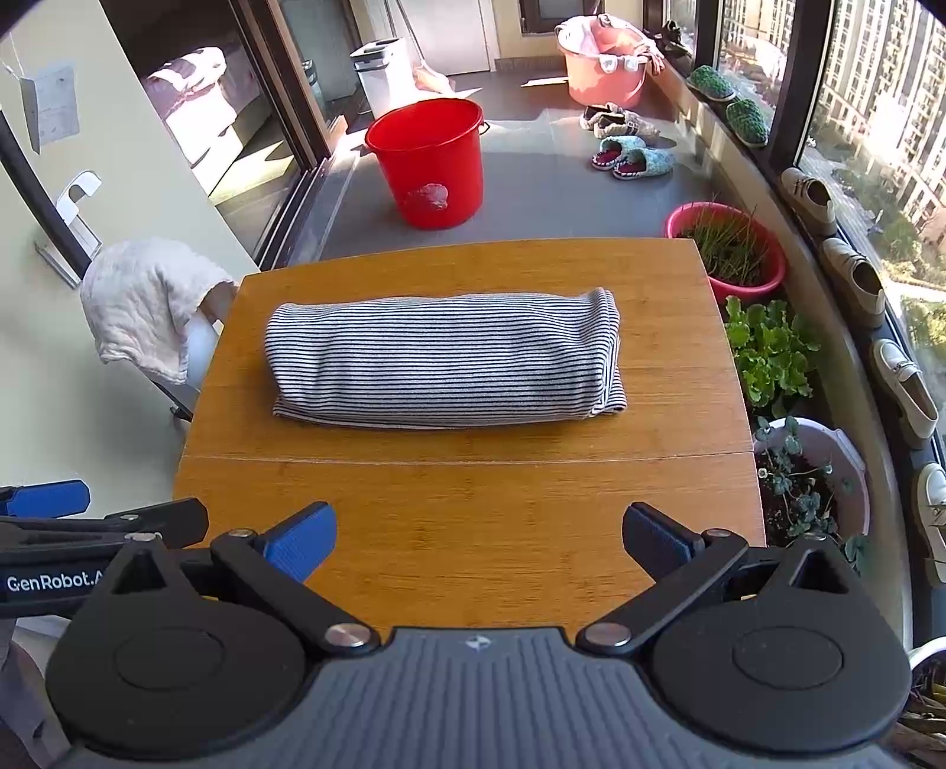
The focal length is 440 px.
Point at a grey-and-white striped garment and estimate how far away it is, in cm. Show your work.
Position in the image: (474, 359)
Edge pixels: (442, 298), (447, 427)
Span in pixels = sqrt((447 - 442)**2 + (427 - 298)**2) = 129 px
Actual span ~ 11.5 cm
Distance from the camera = focal length * actual span / span in pixels = 440 * 11.5 / 129 = 39.2 cm
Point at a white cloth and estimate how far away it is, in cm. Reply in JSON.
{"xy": [142, 289], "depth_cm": 38.0}
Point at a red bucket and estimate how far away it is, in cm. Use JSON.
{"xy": [441, 156], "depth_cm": 103.0}
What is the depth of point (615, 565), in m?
0.326
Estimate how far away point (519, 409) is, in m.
0.356
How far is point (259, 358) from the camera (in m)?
0.472
